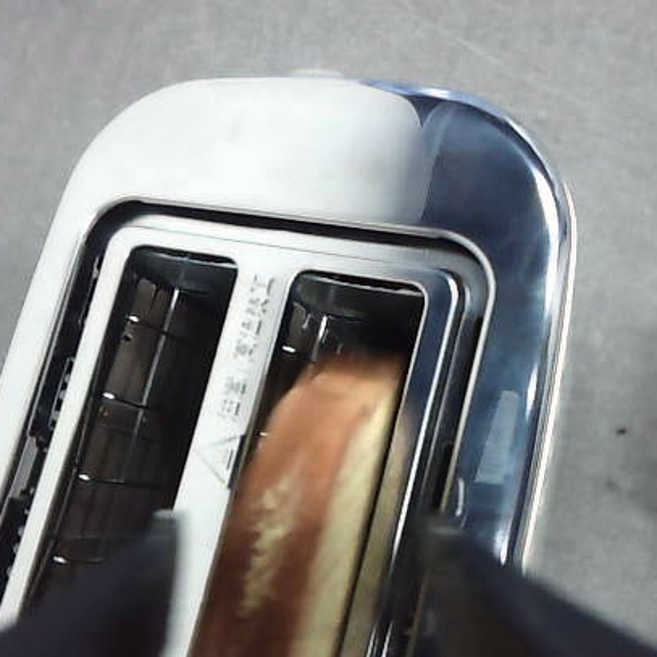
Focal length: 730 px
<question>Euclidean distance, fingertips → the bread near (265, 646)? (in cm) Number only.</question>
<answer>6.0</answer>
<question>lateral offset of the toaster from the gripper fingers? (in cm) Number only. Count right as positive.</question>
<answer>-1.4</answer>
<question>Along the gripper's forward direction, how far do the fingertips have left to the toaster? (in cm) Number only.</question>
<answer>9.4</answer>
